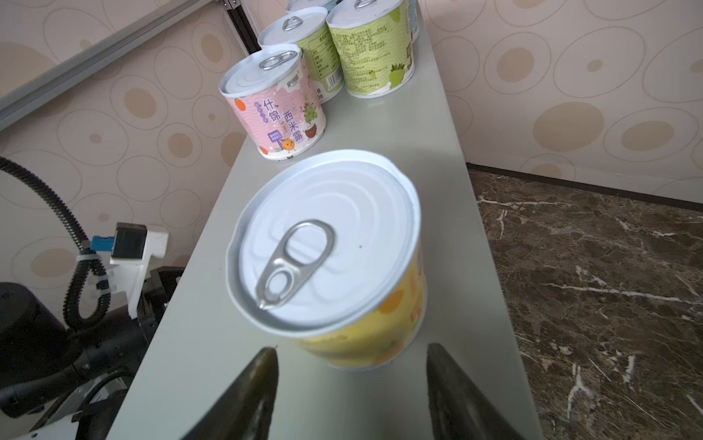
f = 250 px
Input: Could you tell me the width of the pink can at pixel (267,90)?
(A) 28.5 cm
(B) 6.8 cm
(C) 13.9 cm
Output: B
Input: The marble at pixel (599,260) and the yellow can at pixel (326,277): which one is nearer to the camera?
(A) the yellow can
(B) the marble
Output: A
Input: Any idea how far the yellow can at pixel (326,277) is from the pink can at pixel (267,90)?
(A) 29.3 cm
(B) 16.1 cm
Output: B
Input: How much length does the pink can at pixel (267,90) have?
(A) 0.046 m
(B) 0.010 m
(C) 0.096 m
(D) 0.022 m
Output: C
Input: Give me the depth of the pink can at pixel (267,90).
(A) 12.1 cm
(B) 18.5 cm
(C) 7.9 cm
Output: B
